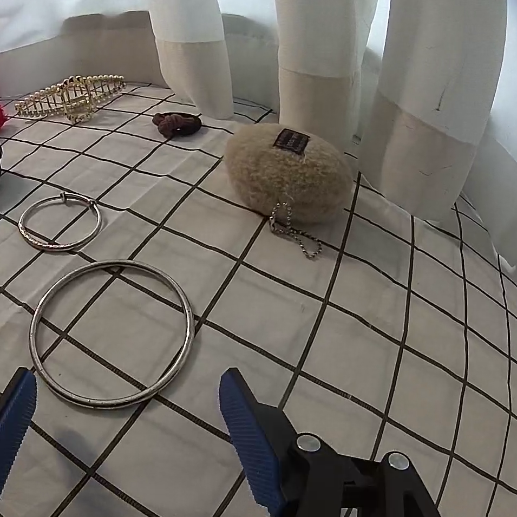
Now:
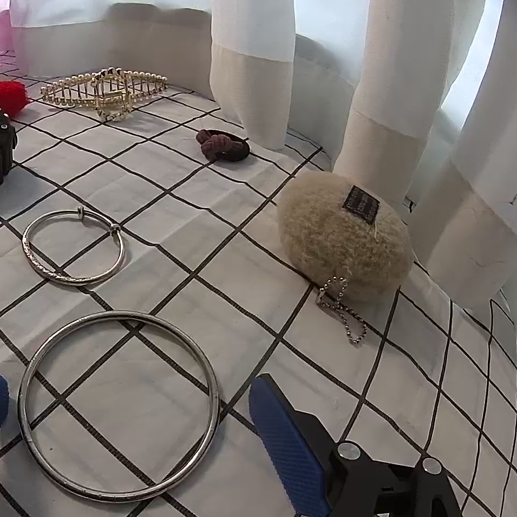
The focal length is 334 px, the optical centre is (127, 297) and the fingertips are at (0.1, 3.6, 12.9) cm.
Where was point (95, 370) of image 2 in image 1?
[88, 307]
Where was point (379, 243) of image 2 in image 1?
[310, 168]
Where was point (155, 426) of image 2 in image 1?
[143, 342]
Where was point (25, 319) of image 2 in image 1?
[28, 281]
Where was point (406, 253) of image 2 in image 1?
[341, 173]
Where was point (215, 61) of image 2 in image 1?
[161, 53]
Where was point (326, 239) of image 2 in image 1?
[263, 174]
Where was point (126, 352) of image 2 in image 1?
[112, 290]
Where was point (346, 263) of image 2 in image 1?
[284, 189]
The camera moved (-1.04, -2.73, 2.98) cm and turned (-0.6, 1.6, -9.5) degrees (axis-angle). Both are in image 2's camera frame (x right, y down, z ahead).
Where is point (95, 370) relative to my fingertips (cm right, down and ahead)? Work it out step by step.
Match in image 1: (88, 307)
Lens distortion: small
Without the rotation = (88, 307) rotated by (0.6, -1.6, 9.5) degrees = (78, 296)
Shift in y = 296 - 370 = -74 px
Pixels from centre = 296 - 297 = -1 px
Depth = (focal length · move down - pixels from centre · move ahead) / shift = (334 · (-2.73) - (-1) · 2.98) / (-74) = (-911.82 - (-2.98)) / (-74) = -908.84 / (-74) = 12.3 cm
Right of the camera = (x - centre x) · depth / focal length = (95 - 127) · 12.3 / 334 = -1.2 cm
Down from the camera = (y - centre y) · depth / focal length = (370 - 297) · 12.3 / 334 = 2.7 cm
From the fingertips = (right, down, depth) - fingertips = (-1.2, 2.7, 12.3) - (0.1, 3.6, 12.9) = (-1.3, -0.9, -0.6) cm
Between the fingers? maybe
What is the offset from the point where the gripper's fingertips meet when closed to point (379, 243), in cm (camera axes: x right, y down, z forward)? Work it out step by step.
Match in image 1: (310, 168)
Lens distortion: too large to triangulate
Estimated depth ≈ 11.0 cm
Right of the camera ≈ 10.6 cm
Down from the camera ≈ -2.3 cm
From the fingertips = (right, down, depth) - fingertips = (10.6, -2.3, 11.0) - (0.1, 3.6, 12.9) = (10.5, -5.9, -1.9) cm
Between the fingers? no
